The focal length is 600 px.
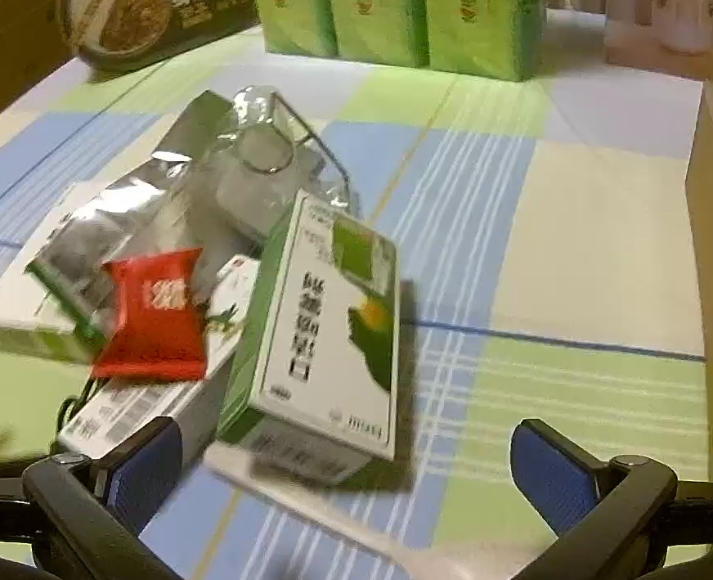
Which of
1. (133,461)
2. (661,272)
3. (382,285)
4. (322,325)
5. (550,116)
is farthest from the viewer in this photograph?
(550,116)

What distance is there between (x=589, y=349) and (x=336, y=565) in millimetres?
143

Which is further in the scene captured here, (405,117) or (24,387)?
(405,117)

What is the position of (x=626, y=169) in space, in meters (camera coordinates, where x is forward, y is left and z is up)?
(0.352, -0.169, 0.075)

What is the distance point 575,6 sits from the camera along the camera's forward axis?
1241 mm

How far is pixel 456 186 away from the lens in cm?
35.3

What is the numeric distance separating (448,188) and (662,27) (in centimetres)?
25.7

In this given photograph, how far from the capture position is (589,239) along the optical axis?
30.9cm

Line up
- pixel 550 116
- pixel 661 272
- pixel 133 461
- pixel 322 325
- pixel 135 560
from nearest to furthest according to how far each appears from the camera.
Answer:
pixel 135 560
pixel 133 461
pixel 322 325
pixel 661 272
pixel 550 116

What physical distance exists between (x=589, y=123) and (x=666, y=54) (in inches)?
5.04

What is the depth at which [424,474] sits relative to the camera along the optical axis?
22.3 centimetres

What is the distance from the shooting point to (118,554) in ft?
0.208

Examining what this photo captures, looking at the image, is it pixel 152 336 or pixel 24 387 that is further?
pixel 24 387

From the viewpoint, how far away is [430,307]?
286 mm

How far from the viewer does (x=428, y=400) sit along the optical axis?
0.811 ft

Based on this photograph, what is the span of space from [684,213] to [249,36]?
44.5 cm

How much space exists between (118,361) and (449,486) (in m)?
0.138

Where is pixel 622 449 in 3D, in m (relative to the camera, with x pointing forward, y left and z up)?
(0.218, -0.104, -0.062)

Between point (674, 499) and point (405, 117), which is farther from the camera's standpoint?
point (405, 117)

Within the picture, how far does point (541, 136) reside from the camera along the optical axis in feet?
1.270

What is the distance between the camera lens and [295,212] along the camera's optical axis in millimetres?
254

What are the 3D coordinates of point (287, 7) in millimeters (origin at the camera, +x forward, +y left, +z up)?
(492, 60, 246)

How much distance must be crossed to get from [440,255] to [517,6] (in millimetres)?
226
